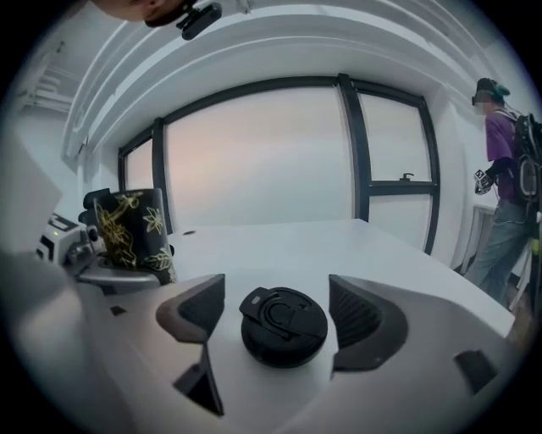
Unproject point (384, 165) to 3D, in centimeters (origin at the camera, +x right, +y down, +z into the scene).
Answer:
(88.1, -37.6, 77.0)

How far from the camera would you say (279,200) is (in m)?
0.942

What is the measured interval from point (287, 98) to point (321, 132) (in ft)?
1.271

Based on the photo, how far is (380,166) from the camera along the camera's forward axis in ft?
2.548

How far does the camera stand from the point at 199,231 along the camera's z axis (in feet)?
1.831

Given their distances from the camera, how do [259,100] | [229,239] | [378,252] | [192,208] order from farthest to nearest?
1. [192,208]
2. [259,100]
3. [229,239]
4. [378,252]

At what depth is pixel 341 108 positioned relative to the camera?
0.752 metres

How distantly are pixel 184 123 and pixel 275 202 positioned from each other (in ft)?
3.842

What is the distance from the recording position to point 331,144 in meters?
0.820

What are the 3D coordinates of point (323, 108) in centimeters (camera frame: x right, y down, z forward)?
(39.2, -80.9, 77.4)

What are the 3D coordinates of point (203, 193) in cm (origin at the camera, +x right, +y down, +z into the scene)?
(-59.1, -17.7, 102.8)

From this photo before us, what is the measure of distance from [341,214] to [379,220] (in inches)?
13.43

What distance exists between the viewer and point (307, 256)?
306 mm

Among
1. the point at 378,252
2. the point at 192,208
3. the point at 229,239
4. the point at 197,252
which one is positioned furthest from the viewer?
the point at 192,208

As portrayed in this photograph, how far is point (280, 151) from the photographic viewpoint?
34.67 inches

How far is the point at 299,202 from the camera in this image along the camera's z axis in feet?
3.036

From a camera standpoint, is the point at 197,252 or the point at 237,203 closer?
the point at 197,252

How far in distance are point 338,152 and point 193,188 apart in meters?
1.228

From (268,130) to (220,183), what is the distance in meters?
0.560

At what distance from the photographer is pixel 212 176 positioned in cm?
98.9

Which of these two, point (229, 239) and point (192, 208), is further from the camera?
point (192, 208)

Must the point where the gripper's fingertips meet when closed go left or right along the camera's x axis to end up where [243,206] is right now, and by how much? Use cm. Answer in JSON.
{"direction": "left", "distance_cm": 21.7}

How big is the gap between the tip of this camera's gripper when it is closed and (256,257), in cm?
22.7

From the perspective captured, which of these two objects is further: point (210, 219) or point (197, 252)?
point (210, 219)

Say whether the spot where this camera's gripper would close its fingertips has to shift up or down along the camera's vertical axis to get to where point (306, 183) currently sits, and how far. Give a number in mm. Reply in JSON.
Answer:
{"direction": "up", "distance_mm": 274}

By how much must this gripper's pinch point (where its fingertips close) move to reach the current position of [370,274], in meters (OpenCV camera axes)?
(0.203, 0.066, 0.097)

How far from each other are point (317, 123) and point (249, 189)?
72.0 centimetres
